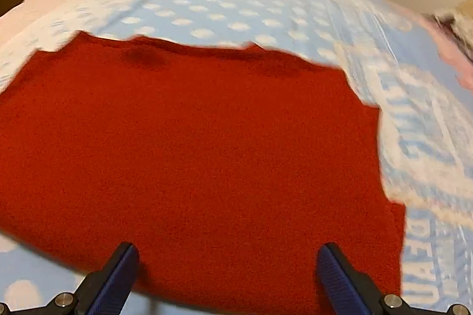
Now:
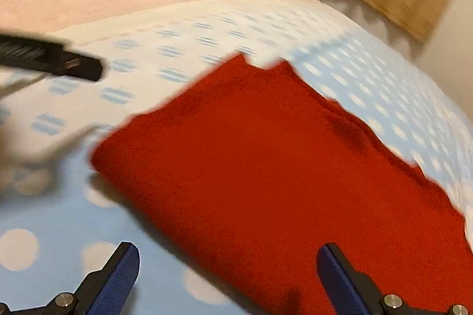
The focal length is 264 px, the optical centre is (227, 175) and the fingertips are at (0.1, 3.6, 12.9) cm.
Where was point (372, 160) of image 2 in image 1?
[172, 67]
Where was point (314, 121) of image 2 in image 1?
[109, 65]
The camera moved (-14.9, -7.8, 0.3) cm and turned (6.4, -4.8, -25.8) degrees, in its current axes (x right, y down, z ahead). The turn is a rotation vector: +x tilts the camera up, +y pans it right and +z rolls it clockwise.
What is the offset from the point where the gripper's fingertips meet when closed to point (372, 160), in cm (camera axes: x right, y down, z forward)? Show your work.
Same point in image 1: (172, 67)
Lens distortion: too large to triangulate
Estimated depth ≈ 26.0 cm
Right of the camera ≈ 15.9 cm
Down from the camera ≈ -1.6 cm
From the fingertips = (right, down, depth) − fingertips = (15.9, -1.6, 26.0) − (0.1, 3.6, 12.9) = (15.8, -5.2, 13.1) cm
Between the fingers? no
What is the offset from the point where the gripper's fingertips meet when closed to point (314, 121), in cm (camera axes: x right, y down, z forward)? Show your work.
Same point in image 1: (109, 65)
Lens distortion: too large to triangulate
Estimated depth ≈ 26.3 cm
Right of the camera ≈ 9.1 cm
Down from the camera ≈ -5.6 cm
From the fingertips = (right, down, depth) − fingertips = (9.1, -5.6, 26.3) − (0.1, 3.6, 12.9) = (9.0, -9.2, 13.4) cm
Between the fingers? no
